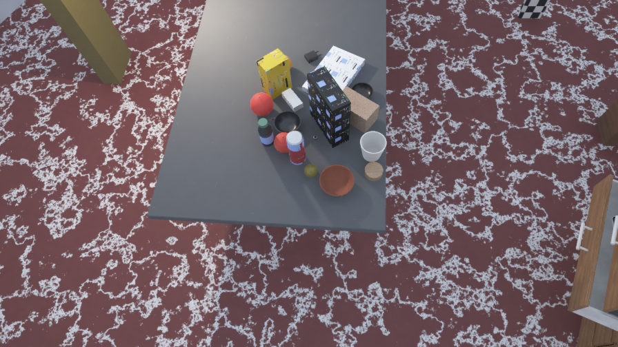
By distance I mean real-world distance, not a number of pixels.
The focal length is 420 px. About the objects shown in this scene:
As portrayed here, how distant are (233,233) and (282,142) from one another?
76.2cm

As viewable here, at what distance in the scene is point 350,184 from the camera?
4.340ft

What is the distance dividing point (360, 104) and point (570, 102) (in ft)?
4.753

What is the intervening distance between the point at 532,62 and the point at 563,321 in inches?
54.12

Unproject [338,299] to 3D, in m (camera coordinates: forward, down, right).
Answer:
(1.793, 0.541, 0.126)

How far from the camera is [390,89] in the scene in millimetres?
2280

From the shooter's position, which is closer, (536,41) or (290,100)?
(290,100)

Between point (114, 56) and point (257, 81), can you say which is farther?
point (114, 56)

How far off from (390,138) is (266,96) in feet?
2.991

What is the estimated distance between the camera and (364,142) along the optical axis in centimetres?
135.9

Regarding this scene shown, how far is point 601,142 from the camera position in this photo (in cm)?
206.3

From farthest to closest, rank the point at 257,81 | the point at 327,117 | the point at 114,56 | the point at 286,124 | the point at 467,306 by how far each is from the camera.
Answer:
the point at 114,56 → the point at 467,306 → the point at 257,81 → the point at 286,124 → the point at 327,117

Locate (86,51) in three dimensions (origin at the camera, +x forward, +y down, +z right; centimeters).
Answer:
(217.5, -63.5, -116.0)

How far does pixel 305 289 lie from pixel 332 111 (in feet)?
3.026

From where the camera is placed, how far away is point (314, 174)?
1.332m

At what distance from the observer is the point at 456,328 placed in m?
1.714

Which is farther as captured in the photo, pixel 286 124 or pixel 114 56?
pixel 114 56

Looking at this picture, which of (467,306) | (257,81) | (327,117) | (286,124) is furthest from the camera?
(467,306)

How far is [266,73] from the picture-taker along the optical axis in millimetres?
1378

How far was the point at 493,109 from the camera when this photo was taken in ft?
7.169

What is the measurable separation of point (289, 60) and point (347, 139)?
1.233 feet

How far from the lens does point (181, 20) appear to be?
8.562 ft

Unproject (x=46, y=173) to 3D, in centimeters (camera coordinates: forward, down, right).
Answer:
(216.1, -0.2, -136.0)
